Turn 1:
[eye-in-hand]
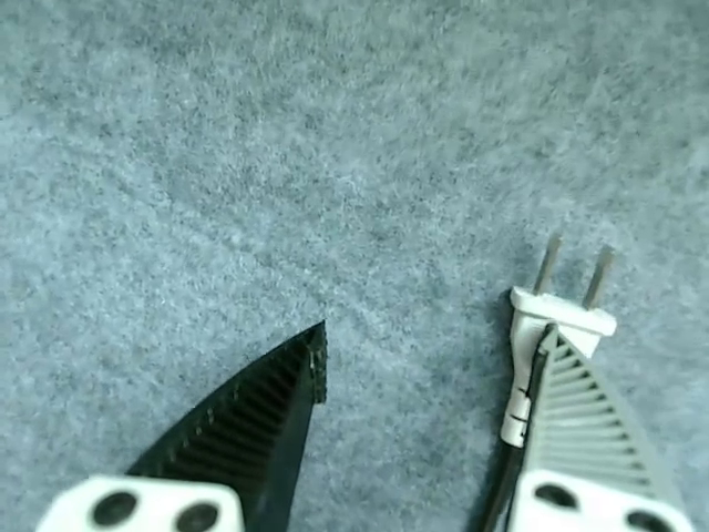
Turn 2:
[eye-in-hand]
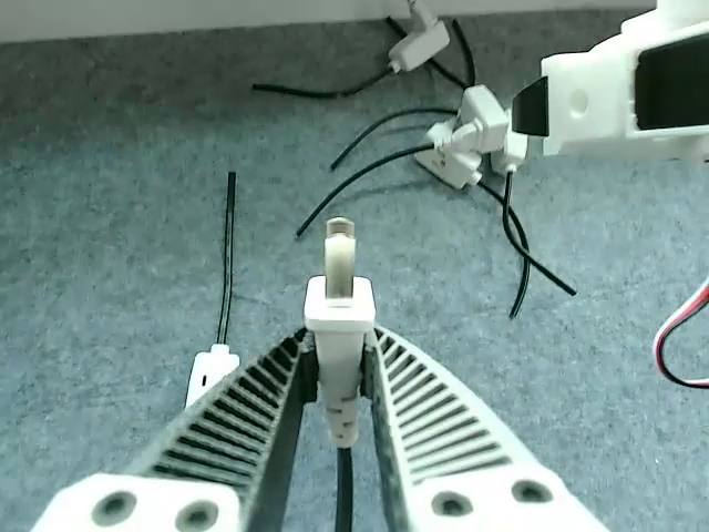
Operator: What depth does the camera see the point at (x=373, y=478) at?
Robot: Approx. 12.4 inches
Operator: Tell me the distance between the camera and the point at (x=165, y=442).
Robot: Approx. 3.4 inches
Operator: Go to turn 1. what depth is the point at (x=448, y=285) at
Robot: Approx. 4.7 inches
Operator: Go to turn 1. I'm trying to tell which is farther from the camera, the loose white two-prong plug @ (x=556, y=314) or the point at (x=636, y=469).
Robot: The loose white two-prong plug @ (x=556, y=314)
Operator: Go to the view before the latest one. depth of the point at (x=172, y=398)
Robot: Approx. 5.0 inches
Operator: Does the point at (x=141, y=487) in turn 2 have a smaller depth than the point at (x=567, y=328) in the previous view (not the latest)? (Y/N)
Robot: Y
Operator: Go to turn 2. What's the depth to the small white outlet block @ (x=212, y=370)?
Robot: Approx. 12.2 inches
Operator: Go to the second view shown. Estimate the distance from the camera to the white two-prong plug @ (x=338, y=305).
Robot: Approx. 5.0 inches
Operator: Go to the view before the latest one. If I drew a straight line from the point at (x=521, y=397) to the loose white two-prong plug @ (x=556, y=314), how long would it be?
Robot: Approx. 0.8 inches
